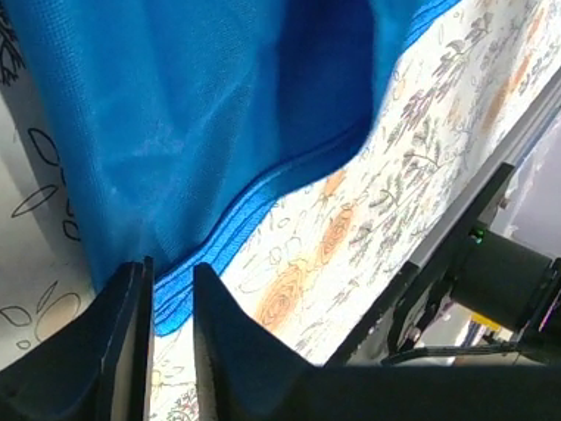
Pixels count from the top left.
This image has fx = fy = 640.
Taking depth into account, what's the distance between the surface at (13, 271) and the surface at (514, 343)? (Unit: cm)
44.6 centimetres.
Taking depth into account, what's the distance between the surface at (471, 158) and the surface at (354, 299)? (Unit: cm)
16.4 centimetres.
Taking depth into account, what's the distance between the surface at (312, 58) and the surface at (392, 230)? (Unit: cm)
19.4 centimetres.
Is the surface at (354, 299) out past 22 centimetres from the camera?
Yep.
